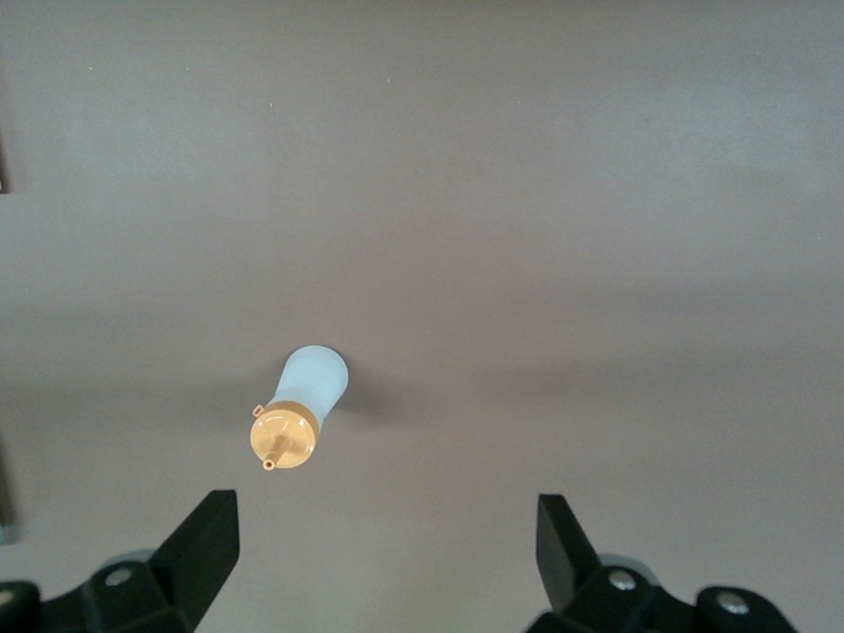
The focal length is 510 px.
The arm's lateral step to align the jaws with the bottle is 0.094 metres left.
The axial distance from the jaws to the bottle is 0.334 metres.
